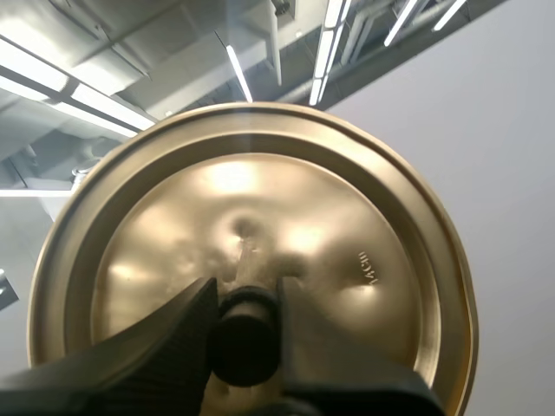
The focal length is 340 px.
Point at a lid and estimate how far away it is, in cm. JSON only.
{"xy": [241, 194], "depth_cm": 13.9}
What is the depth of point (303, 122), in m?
0.135
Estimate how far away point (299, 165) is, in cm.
14.0
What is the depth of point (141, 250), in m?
0.140
